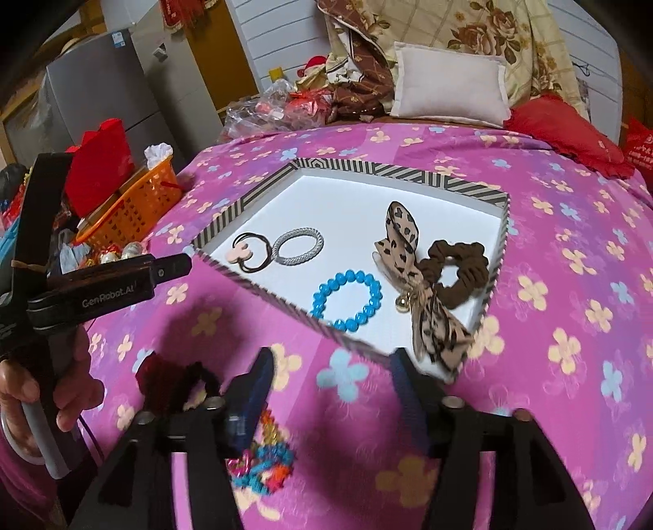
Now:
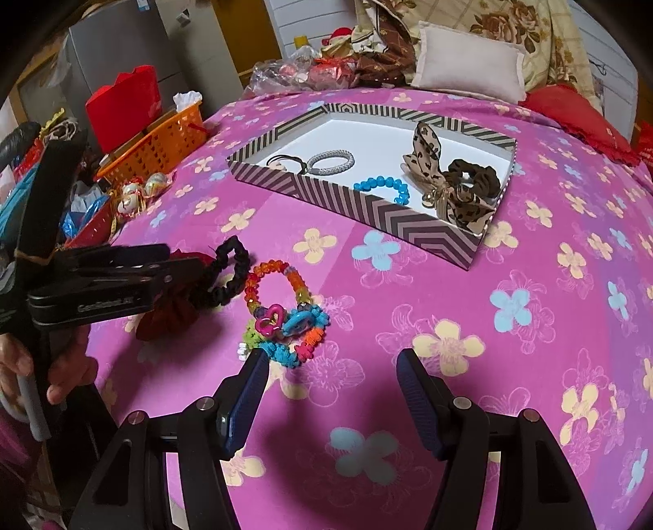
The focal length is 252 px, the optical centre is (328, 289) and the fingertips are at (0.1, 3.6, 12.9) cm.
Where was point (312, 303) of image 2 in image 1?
[278, 440]
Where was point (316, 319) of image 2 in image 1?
[282, 458]
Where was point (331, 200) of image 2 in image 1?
[294, 315]
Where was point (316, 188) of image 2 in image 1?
[277, 302]
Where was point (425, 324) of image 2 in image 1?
[388, 460]
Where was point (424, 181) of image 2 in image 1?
[398, 278]
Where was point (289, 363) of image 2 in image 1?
[262, 493]
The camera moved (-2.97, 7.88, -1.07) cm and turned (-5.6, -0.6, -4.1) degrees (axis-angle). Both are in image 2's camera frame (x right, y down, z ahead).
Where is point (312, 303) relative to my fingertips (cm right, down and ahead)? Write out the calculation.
In image 1: (278, 440)
Lens distortion: too large to triangulate
Depth: about 18.1 cm
Right of the camera = (x - centre x) * depth / focal length = (312 - 328) * 18.1 / 252 = -1.1 cm
Down from the camera = (y - centre y) * depth / focal length = (303 - 289) * 18.1 / 252 = 1.0 cm
Offset = (right, down, depth) - fingertips = (-1.1, 1.0, 18.1) - (0.1, 3.6, 12.9) = (-1.2, -2.6, 5.2) cm
Would the fingertips close on that exact spot? no
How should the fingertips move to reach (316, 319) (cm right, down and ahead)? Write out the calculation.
In image 1: (282, 458)
Lens distortion: too large to triangulate
Depth: about 16.5 cm
Right of the camera = (x - centre x) * depth / focal length = (316 - 328) * 16.5 / 252 = -0.8 cm
Down from the camera = (y - centre y) * depth / focal length = (319 - 289) * 16.5 / 252 = 2.0 cm
Offset = (right, down, depth) - fingertips = (-0.8, 2.0, 16.5) - (0.1, 3.6, 12.9) = (-0.9, -1.6, 3.6) cm
Would the fingertips close on that exact spot? no
